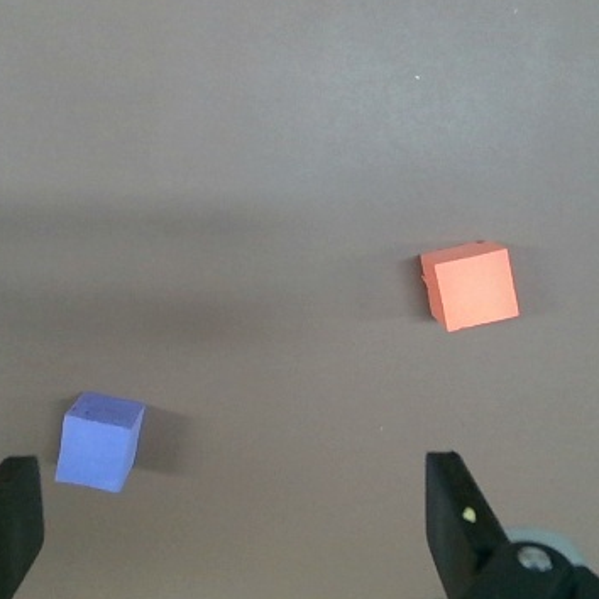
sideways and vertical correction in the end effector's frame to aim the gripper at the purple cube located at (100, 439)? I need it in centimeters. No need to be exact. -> Aligning the claw with the purple cube located at (100, 439) in the gripper's frame takes 14 centimeters to the left and 17 centimeters down.
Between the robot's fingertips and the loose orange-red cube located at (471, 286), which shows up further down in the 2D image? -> In the 2D image, the robot's fingertips appear further down.
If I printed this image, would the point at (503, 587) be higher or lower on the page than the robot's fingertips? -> The point at (503, 587) is lower in the image.
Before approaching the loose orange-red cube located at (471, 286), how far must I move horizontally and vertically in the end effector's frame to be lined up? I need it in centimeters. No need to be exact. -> Go 17 centimeters to the right and 4 centimeters down.
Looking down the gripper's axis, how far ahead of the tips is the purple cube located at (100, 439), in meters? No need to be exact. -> 0.39 meters forward.
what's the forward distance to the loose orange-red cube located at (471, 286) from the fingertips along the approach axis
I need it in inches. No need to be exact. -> Approx. 15 inches.
